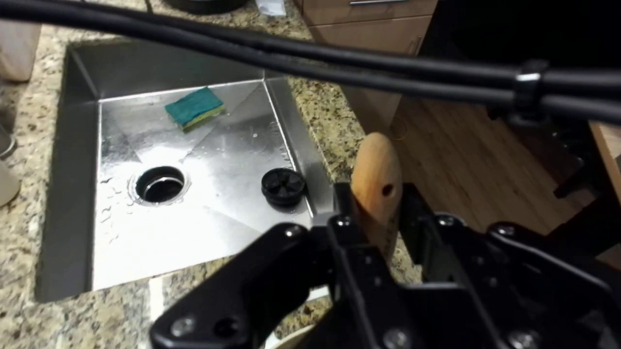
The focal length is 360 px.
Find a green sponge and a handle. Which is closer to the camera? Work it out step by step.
Green sponge: pixel (199, 105), depth ≈ 80.2 cm
Handle: pixel (376, 176), depth ≈ 15.4 cm
Comparison: 15.4 < 80.2
Closer: handle
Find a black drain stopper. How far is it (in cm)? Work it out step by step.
Position in the image: (283, 184)
Opposite edges: (261, 186), (304, 186)
Apparent size = 304 - 261 = 43 px
Real size ≈ 8.3 cm
Depth = focal length · real size / apparent size = 360 · 8.3 / 43 = 69.5 cm
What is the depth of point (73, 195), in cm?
57.7
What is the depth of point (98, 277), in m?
0.575
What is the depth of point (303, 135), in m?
0.657
